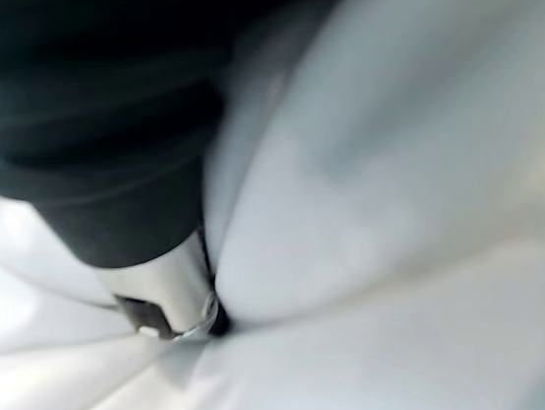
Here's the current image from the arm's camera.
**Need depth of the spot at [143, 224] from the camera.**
8.8 cm

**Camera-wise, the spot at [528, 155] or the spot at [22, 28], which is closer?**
the spot at [22, 28]

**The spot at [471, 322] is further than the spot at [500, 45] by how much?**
2.4 cm

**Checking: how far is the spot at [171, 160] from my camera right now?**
7.8 cm

